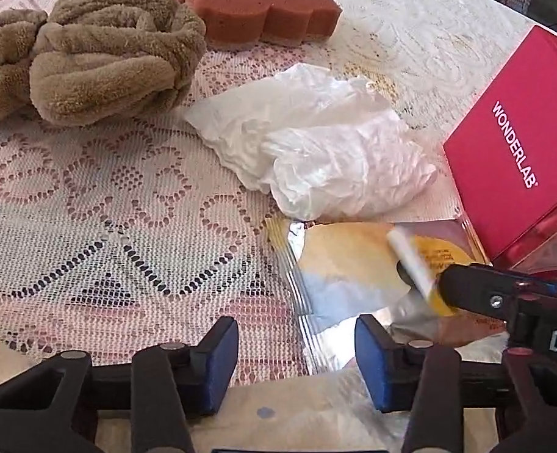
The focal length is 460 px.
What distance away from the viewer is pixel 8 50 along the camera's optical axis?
0.185 meters

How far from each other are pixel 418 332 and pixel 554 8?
268.3cm

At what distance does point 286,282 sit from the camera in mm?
213

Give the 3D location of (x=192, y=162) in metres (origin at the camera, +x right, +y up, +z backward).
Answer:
(-0.047, 0.034, -0.242)

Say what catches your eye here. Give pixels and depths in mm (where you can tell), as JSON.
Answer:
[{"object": "brown towel", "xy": [91, 54], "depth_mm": 188}, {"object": "lace-covered desk", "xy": [53, 200]}, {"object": "red-brown sponge", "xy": [257, 2], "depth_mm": 296}]

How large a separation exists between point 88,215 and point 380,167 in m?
0.156

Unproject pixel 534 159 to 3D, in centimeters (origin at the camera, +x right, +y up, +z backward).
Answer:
(14.6, 3.8, -23.0)

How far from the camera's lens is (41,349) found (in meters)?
0.165

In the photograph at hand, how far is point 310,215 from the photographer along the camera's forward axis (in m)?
0.215

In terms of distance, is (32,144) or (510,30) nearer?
(32,144)

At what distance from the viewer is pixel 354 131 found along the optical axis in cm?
25.9

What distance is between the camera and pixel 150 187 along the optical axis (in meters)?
0.224

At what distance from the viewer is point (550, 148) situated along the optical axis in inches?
8.57

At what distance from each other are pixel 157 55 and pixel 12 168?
0.094m

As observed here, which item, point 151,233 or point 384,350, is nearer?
point 384,350

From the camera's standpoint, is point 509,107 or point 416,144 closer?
point 509,107

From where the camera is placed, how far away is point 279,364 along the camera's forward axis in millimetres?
193

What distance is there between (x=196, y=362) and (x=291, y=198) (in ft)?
0.395
